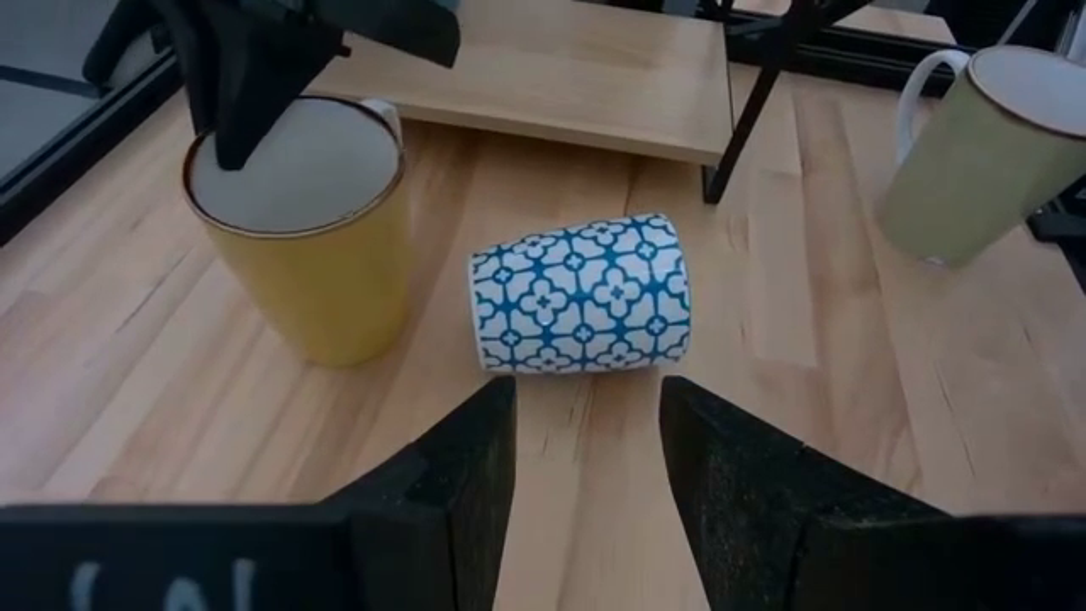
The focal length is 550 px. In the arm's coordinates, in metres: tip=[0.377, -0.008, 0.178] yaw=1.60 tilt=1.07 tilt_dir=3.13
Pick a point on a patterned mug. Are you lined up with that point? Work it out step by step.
Patterned mug: pixel (584, 292)
Spot straight below the gripper: below the image
Gap right in the image ≈ 0.015 m
Gap up in the image ≈ 0.124 m
Image right, in the arm's axes = (cos(yaw), sin(yaw)) = (cos(1.60), sin(1.60)) = (-0.029, 1.000)
Image up, in the arm's axes = (-sin(yaw), cos(yaw)) = (-1.000, -0.029)
Move = gap right × image right + gap up × image up = 0.015 × (-0.029, 1.000) + 0.124 × (-1.000, -0.029) = (-0.124, 0.011) m
Goal = tip + move = (0.377, -0.008) + (-0.124, 0.011) = (0.253, 0.003) m
Distance to move = √((-0.124)² + 0.011²) = 0.124 m
Lined up (within 0.02 m)? 0.124 ≥ 0.02, so no
